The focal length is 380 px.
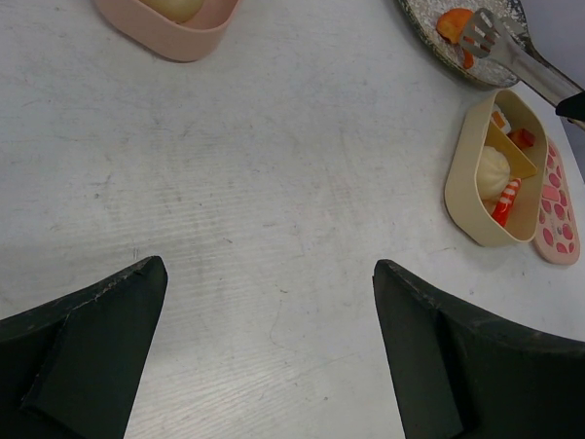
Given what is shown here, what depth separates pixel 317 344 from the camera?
298 millimetres

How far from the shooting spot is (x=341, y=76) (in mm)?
385

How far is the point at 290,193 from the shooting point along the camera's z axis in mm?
320

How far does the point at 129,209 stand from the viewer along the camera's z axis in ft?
0.830

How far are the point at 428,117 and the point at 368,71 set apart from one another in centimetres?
9.0

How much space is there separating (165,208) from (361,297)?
17.7cm

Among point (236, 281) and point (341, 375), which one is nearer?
point (236, 281)

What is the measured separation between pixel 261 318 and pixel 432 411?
19.8cm

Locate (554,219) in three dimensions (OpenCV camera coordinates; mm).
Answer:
(337, 0, 497)

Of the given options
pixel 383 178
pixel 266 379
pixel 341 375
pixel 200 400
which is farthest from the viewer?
pixel 383 178

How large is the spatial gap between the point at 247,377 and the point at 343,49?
0.326 m

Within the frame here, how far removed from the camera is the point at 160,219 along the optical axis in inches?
10.30

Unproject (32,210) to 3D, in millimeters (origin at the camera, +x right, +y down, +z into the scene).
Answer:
(-158, -5, 225)

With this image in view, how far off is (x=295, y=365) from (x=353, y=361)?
0.178 feet

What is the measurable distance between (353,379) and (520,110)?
38.2cm

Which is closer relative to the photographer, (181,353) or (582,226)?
(181,353)

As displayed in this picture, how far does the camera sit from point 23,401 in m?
0.068

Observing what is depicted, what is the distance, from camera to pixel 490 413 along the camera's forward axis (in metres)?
0.068

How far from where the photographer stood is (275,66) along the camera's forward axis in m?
0.346

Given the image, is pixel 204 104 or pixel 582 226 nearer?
pixel 204 104

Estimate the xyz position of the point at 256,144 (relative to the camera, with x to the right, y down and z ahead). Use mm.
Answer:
(-30, -62, 315)

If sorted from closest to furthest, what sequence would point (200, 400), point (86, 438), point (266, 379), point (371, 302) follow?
point (86, 438), point (200, 400), point (266, 379), point (371, 302)

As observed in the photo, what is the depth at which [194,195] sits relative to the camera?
0.278 metres
